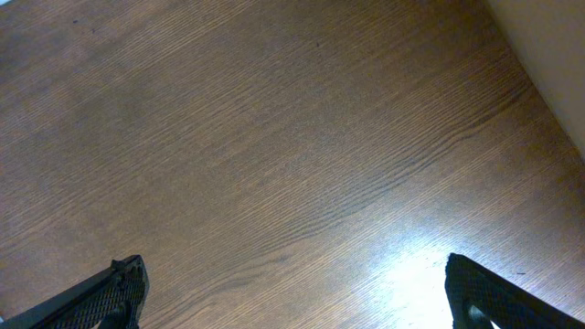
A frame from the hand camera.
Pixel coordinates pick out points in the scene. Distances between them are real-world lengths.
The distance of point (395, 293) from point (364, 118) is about 8.2 in.
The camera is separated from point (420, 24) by 14.3 in.
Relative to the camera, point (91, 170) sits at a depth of 13.2 in.
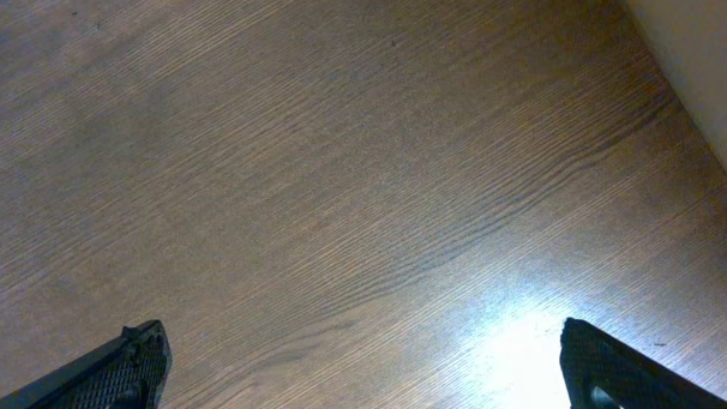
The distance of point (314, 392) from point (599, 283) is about 10.7 in.
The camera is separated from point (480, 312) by 13.6 in.
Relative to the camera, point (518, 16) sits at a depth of 14.3 in.
